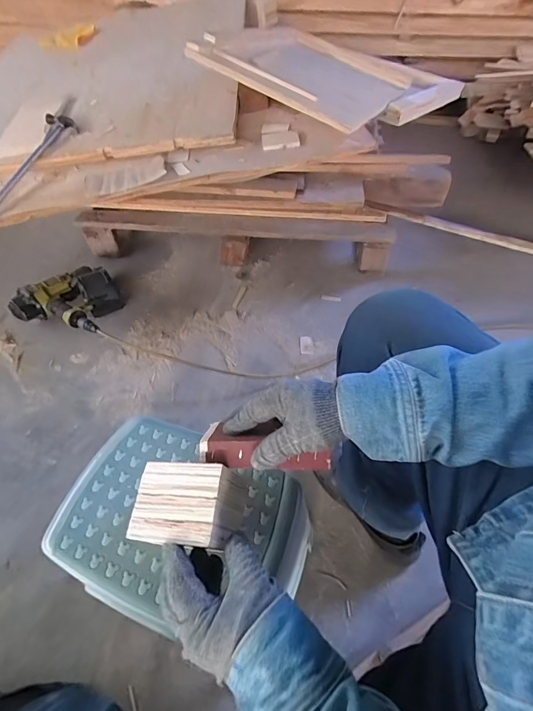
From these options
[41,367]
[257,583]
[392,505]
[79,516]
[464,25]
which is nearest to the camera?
[257,583]

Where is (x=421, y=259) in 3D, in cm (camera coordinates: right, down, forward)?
(49.7, -31.1, 115.4)

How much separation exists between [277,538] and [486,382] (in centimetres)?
32.3

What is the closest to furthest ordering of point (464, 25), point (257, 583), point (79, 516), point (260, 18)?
point (257, 583)
point (79, 516)
point (260, 18)
point (464, 25)

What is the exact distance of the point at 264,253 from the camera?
126.8cm

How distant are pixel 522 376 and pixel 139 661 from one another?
75.6cm

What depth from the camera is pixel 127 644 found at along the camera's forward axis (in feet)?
2.283

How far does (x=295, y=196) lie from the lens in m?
0.942

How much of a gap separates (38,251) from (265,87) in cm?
93.7

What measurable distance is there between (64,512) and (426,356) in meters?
0.502

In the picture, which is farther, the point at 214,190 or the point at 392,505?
the point at 214,190

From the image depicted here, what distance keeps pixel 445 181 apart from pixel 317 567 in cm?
109.2

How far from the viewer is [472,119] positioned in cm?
160.3

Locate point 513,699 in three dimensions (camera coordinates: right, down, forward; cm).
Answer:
(12.6, 17.4, 19.5)

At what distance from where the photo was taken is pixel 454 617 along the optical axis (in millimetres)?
365

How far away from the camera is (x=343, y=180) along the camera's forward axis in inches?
39.41

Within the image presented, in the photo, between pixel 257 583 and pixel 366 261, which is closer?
pixel 257 583

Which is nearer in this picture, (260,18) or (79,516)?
(79,516)

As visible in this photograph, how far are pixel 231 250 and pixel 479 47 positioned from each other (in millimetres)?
1571

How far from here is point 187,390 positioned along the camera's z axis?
3.144 ft

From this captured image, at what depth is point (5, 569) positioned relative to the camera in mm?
766

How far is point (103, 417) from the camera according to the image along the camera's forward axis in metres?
0.936

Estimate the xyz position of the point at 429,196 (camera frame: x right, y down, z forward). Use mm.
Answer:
(512, -498, 1117)
